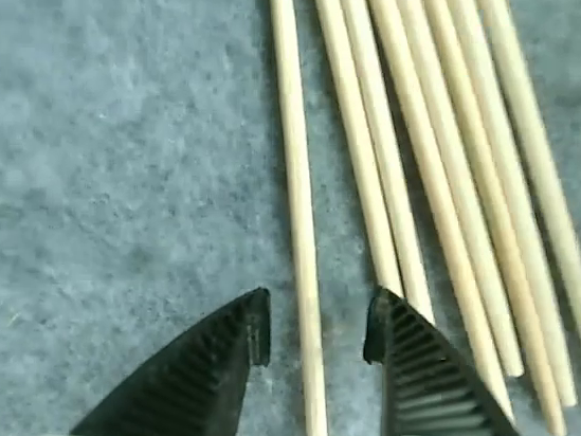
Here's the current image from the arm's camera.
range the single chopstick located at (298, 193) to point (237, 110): 26mm
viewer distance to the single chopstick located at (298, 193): 123mm
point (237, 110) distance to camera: 122mm
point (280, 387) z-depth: 136mm
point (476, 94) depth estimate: 119mm
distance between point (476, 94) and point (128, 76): 87mm
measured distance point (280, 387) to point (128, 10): 107mm
